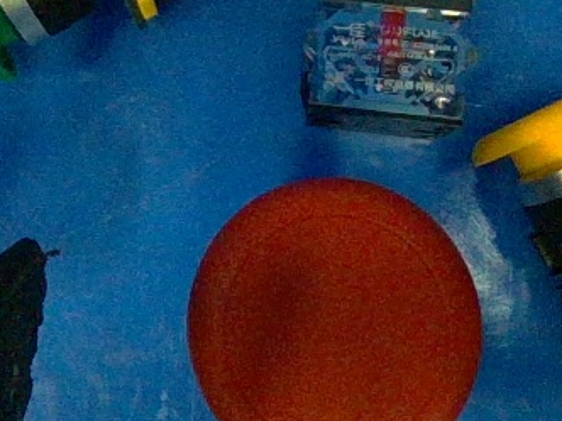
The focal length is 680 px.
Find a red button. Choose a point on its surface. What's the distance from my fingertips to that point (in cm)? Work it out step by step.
Where the fingertips would meet: at (311, 255), depth ≈ 10.2 cm
Red button: at (339, 335), depth ≈ 8.7 cm
Ahead = object depth − fingertip depth = 8.7 − 10.2 = -1.5 cm
Right of the fingertips ≈ 0.2 cm
Down from the fingertips ≈ 0.7 cm
Total distance = √(ahead² + right² + down²) = √((-1.5)² + 0.2² + 0.7²) = 1.7 cm
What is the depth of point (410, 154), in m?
0.169
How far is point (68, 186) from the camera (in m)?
0.171
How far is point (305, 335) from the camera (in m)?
0.087
